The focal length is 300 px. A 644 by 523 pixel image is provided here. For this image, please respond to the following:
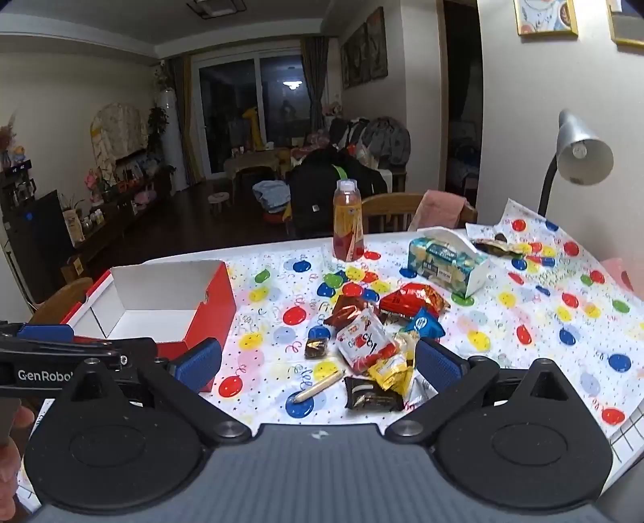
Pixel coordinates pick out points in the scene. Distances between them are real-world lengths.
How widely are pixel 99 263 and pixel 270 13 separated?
3.87m

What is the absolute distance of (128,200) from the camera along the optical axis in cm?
296.2

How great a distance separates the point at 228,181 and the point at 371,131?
9.451 feet

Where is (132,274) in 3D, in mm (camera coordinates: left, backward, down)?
(380, -533, 13)

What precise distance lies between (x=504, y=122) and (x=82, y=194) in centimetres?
354.0

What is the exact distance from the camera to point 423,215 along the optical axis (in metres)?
1.04

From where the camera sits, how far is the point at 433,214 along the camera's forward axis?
3.329ft

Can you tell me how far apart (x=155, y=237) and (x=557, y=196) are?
3258 millimetres

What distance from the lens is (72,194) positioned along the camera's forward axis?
220.5 centimetres

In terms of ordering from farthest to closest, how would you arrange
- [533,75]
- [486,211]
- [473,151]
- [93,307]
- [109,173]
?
[473,151] > [109,173] > [486,211] > [533,75] > [93,307]

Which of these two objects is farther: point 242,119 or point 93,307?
point 242,119

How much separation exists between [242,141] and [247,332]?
15.683 feet

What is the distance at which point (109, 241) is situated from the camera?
253.3 centimetres

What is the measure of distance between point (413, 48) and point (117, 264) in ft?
10.18

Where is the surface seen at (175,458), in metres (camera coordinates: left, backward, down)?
(0.026, -0.043, 0.035)

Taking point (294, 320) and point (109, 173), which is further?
point (109, 173)

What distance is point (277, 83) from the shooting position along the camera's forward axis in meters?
4.20

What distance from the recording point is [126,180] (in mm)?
3119

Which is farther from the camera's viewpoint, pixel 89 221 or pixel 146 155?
pixel 146 155

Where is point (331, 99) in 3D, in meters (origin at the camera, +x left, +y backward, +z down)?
(-0.221, -4.339, -2.741)

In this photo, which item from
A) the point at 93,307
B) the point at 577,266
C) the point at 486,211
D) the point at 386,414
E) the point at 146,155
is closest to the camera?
the point at 386,414

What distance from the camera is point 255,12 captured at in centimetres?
295.9

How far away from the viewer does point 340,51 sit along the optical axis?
3644 millimetres
